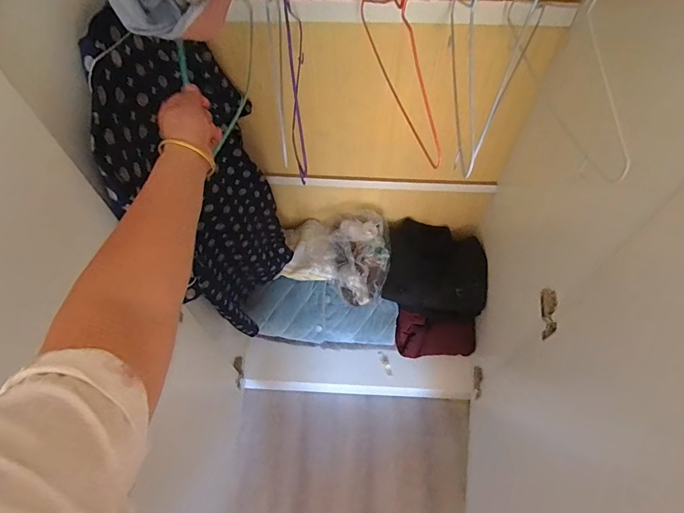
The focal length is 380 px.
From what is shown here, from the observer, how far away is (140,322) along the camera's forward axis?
0.310 m

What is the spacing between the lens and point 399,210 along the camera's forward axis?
3.940ft

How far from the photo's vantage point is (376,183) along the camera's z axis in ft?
3.729

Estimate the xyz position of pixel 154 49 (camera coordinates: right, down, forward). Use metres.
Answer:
(-0.294, -0.325, 0.594)

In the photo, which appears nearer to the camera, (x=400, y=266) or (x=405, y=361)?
(x=400, y=266)

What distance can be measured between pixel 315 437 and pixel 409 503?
34.5 cm

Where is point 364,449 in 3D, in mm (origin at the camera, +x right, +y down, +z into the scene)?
(75, 630, 1240)

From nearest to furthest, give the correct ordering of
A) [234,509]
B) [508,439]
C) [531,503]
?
[531,503]
[508,439]
[234,509]

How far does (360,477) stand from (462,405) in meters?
0.400

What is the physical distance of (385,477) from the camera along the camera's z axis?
3.908 feet

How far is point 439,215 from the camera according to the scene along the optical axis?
3.958 ft

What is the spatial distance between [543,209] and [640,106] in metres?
0.356

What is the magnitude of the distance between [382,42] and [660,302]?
2.389ft

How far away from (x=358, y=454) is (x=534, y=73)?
118.1 cm

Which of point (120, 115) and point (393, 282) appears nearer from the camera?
point (120, 115)

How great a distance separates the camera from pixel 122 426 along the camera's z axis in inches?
8.85

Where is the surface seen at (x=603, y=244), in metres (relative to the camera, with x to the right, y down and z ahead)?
(0.424, -0.020, 0.614)

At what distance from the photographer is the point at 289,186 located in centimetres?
114.2

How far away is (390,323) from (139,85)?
0.878 m

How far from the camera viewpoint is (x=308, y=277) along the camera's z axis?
1.143 metres

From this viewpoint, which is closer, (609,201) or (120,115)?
(120,115)

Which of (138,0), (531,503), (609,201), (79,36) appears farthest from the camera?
(531,503)

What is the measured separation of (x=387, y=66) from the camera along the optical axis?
85.3 centimetres
